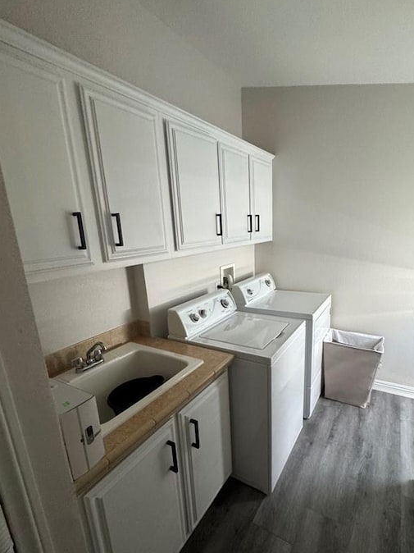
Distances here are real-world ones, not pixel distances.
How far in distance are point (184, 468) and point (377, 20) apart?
2.37 m

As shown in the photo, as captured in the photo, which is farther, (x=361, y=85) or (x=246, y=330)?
(x=361, y=85)

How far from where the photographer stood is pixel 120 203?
1.32 meters

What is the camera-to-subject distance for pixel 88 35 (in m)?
1.43

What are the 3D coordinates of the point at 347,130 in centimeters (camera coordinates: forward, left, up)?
(237, -113, 116)

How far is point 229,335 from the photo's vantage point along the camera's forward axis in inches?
70.2

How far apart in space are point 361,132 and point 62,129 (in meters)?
2.21

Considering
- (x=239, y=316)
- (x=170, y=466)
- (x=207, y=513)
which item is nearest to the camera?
(x=170, y=466)

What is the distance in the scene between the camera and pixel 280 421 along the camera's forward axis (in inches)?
65.2

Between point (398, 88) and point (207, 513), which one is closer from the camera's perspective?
point (207, 513)

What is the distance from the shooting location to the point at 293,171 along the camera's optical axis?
8.58 ft

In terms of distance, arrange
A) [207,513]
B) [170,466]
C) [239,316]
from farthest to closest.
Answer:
1. [239,316]
2. [207,513]
3. [170,466]

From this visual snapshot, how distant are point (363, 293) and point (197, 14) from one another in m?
2.28

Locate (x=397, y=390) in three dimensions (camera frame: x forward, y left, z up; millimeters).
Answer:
(2481, -1741, -1051)

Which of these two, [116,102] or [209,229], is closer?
[116,102]

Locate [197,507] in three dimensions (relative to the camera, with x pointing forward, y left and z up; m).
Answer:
(1.36, 0.05, -1.16)

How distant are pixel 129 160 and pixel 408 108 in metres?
2.11

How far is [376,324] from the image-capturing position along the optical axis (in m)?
2.50

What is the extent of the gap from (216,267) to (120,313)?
914 millimetres

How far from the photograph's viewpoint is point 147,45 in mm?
1719

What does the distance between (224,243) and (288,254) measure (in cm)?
100

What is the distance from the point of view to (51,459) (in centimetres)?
65

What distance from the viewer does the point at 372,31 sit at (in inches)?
63.2
